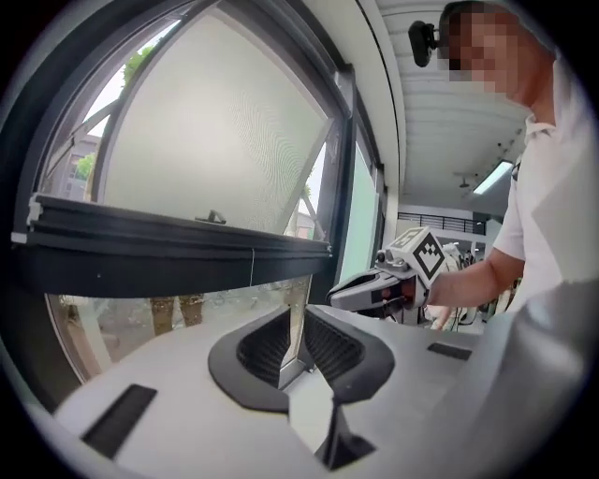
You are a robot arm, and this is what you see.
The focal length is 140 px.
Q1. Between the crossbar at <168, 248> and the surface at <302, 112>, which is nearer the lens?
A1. Looks like the crossbar at <168, 248>.

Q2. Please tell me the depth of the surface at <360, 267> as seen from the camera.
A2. Approximately 1.651 m.

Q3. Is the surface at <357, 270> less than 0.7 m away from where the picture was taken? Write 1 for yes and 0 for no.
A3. 0

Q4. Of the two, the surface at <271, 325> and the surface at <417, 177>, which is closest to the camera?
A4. The surface at <271, 325> sits closer.

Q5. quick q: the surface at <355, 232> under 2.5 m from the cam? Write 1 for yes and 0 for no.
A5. 1

